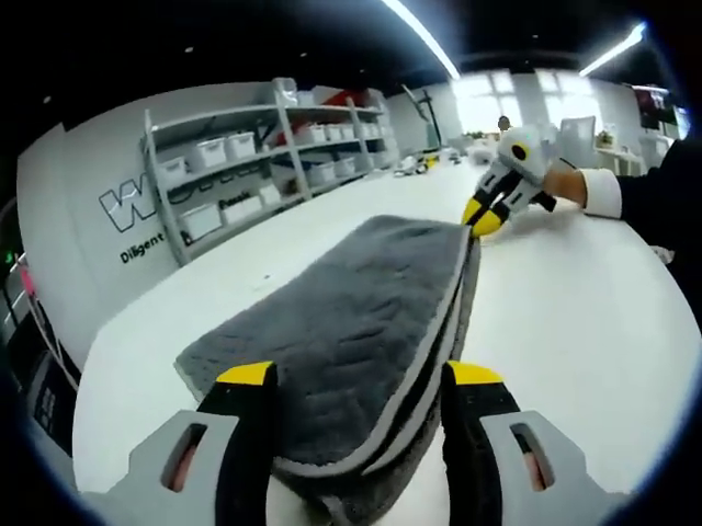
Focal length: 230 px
Operator: Is it the case that the surface at <199, 267> lies farther from the camera than the surface at <213, 196>? Answer yes or no.
Robot: No.
Operator: Depth to the surface at <320, 127>, please. [m]
Robot: 2.75 m.
Operator: From where this photo was taken, how far away is the surface at <252, 213> (m)?
Robot: 2.27 m.
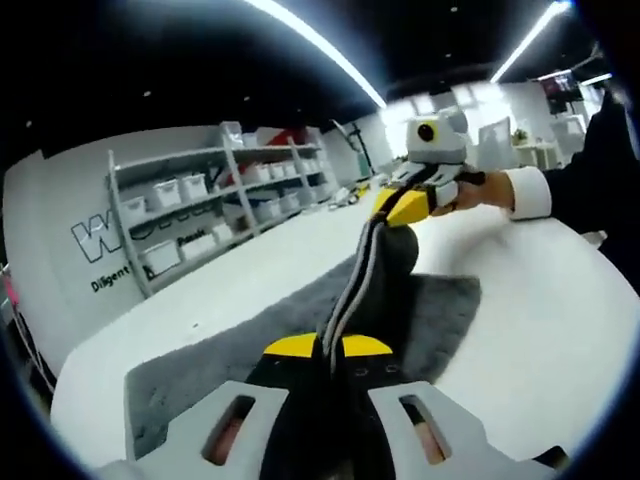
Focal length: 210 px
Operator: Is it the case that the surface at <392, 96> lies farther from the camera than the surface at <268, 130>? Answer yes or no.
Robot: Yes.
Operator: Depth to the surface at <273, 166>, please. [m]
Robot: 3.14 m.
Operator: From where this photo was taken, how far away is the surface at <380, 88> (m)?
Robot: 4.11 m.
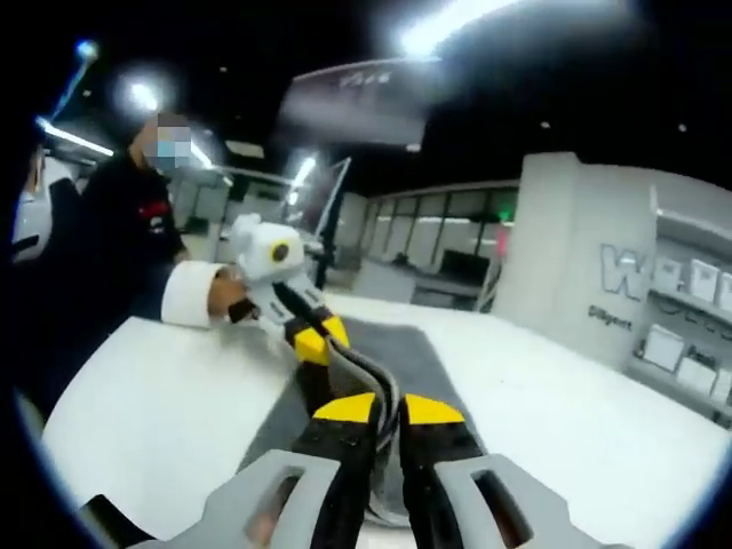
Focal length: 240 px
Operator: Is it the case that the towel at <395, 349> lies farther from the camera than the surface at <205, 309>? Answer yes or no.
Robot: Yes.
Operator: Depth to the surface at <484, 219>, please. [m]
Robot: 3.71 m.
Operator: From where this photo was taken, how far away is the surface at <491, 233> (m)?
Robot: 3.57 m.
